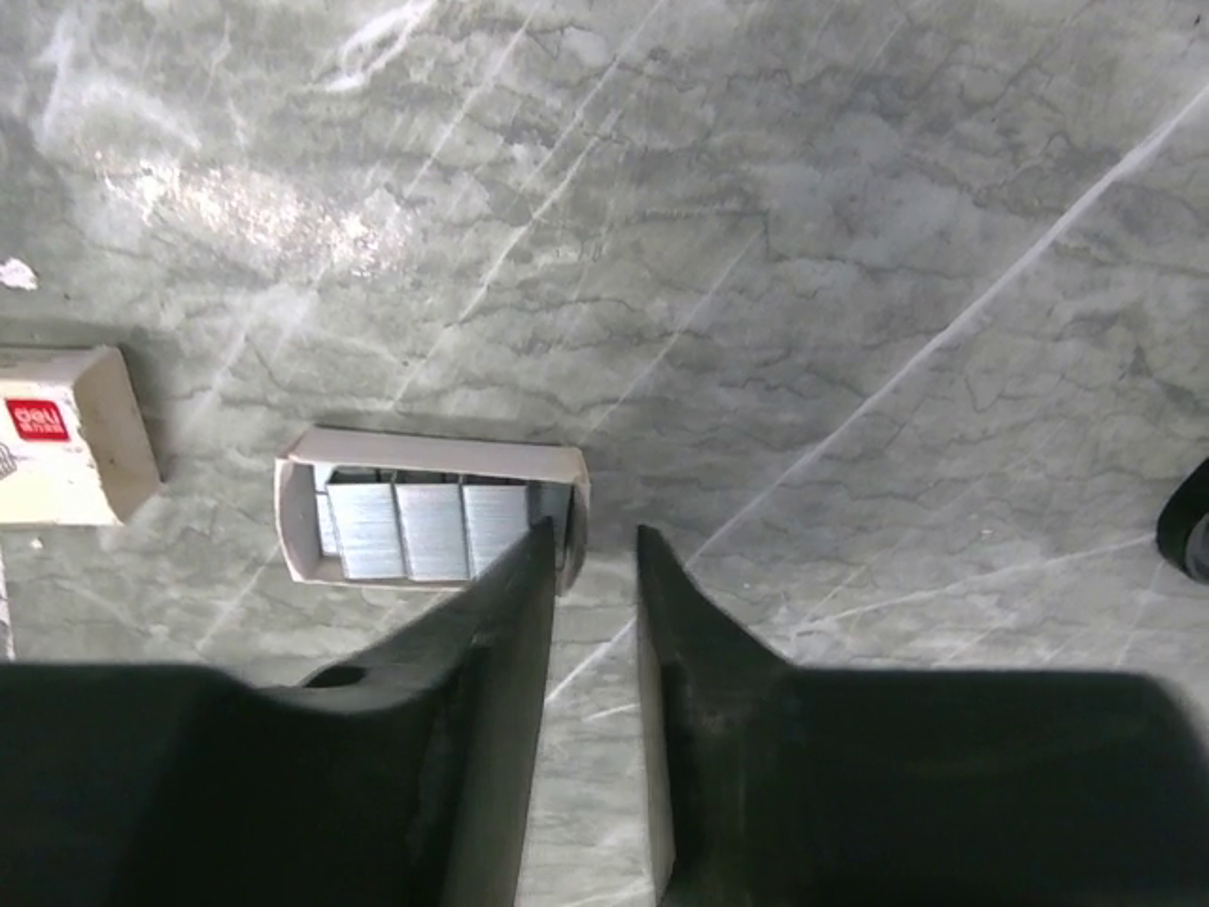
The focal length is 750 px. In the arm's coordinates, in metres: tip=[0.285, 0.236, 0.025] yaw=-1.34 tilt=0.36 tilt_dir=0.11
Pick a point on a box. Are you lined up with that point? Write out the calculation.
Box: at (78, 463)
Where the gripper would land: (591, 528)
Offset right in the image ≈ -0.090 m
Offset up in the image ≈ 0.024 m
Image right, in the arm's axes = (cos(yaw), sin(yaw)) = (cos(-1.34), sin(-1.34)) = (0.229, -0.973)
Image up, in the arm's axes = (-sin(yaw), cos(yaw)) = (0.973, 0.229)
Move = offset right × image right + offset up × image up = -0.090 × (0.229, -0.973) + 0.024 × (0.973, 0.229) = (0.003, 0.093) m
New position = tip + move = (0.285, 0.236) + (0.003, 0.093) = (0.288, 0.329) m
Length of the move = √(0.003² + 0.093²) = 0.093 m
Lined up (within 0.02 m)? 0.093 ≥ 0.02, so no
